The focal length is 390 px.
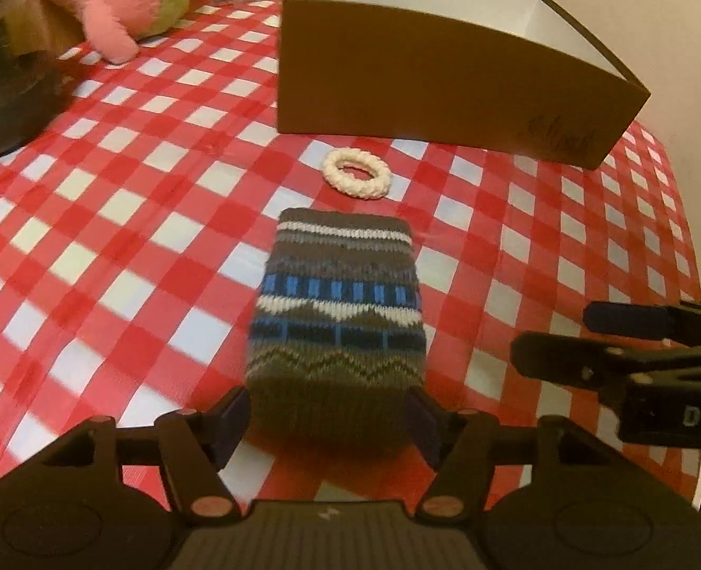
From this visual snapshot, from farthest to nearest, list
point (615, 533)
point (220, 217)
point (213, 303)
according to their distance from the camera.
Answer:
point (220, 217)
point (213, 303)
point (615, 533)

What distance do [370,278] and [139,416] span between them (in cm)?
14.9

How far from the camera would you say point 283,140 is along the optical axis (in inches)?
11.54

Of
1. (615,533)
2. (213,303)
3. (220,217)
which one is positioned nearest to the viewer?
(615,533)

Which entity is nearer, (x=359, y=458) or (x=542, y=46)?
(x=359, y=458)

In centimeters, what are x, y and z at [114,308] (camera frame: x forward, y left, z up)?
(20.4, 14.0, -1.3)

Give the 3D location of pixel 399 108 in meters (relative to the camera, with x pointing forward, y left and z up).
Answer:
(0.286, -0.040, 0.139)

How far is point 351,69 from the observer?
0.823 ft

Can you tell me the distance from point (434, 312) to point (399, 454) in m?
0.091

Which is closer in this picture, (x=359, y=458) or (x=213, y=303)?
(x=359, y=458)

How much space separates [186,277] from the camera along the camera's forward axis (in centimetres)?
22.3

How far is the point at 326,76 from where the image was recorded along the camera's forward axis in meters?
0.255

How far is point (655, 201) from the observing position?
1.204 feet

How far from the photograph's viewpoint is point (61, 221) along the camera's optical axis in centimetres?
22.6

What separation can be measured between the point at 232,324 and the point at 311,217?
85 millimetres

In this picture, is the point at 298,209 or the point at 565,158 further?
the point at 565,158

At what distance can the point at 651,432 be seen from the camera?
8.6 centimetres

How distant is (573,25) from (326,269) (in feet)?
1.430

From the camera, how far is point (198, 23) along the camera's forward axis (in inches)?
15.51

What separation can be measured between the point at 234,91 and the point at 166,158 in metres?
0.102

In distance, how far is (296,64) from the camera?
0.243 m

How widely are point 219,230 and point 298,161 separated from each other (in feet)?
0.276

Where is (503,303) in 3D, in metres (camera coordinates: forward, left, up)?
(0.254, -0.104, -0.012)
